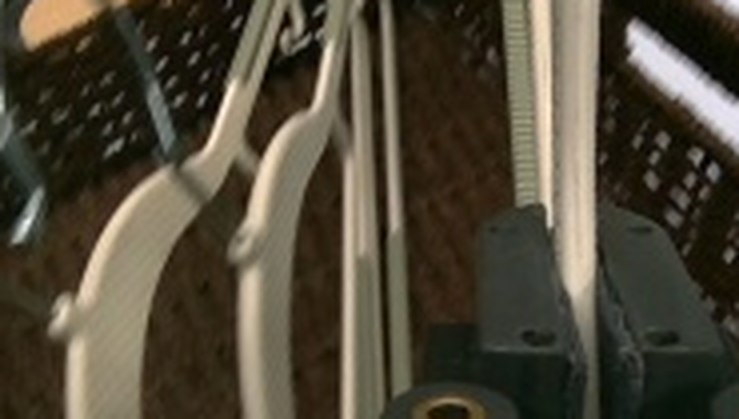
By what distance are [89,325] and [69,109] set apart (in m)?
0.187

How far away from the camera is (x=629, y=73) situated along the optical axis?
279mm

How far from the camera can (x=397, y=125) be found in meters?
0.363

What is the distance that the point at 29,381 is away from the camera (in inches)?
13.17

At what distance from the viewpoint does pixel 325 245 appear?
1.121ft

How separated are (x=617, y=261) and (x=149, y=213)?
0.473 feet

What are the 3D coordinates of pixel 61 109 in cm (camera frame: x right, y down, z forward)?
(-11.8, -3.9, 35.6)

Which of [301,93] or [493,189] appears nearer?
[493,189]

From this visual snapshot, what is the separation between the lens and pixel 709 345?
0.249 ft

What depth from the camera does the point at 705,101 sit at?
352mm

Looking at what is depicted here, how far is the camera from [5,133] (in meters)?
0.336

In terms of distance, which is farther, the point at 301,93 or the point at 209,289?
the point at 301,93

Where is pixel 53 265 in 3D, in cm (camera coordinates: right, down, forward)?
(-12.3, 2.2, 36.1)

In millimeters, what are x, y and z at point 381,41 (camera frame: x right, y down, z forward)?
(7, -74, 388)

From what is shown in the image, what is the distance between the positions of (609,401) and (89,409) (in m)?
0.132

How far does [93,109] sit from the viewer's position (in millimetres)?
362

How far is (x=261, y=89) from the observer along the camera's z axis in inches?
15.36

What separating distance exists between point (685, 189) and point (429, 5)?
0.525 ft

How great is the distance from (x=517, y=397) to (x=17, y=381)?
0.974 ft

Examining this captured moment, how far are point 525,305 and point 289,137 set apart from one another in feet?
0.511
